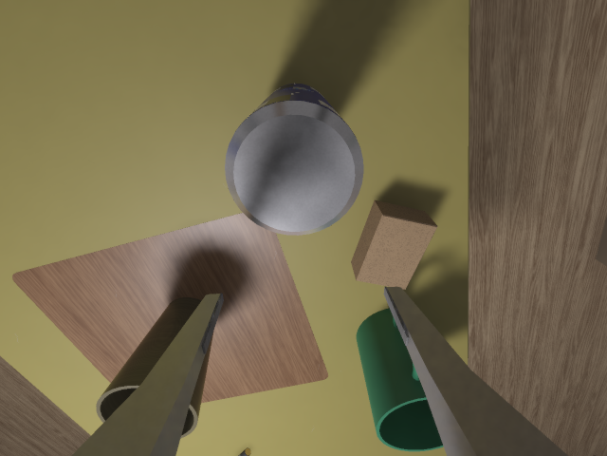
Query: Is the camera closer to the can near [294, 163] than to the box near [392, 244]? True or false?
Result: True.
Query: From the camera, how far is the mug near [395, 387]?
Result: 250 millimetres.
Query: Given point [68, 60] and point [550, 250], return the one closer to the camera.
Result: Point [68, 60].
Query: Of point [581, 50] and point [166, 329], which lies nearer to the camera?
Result: Point [166, 329].
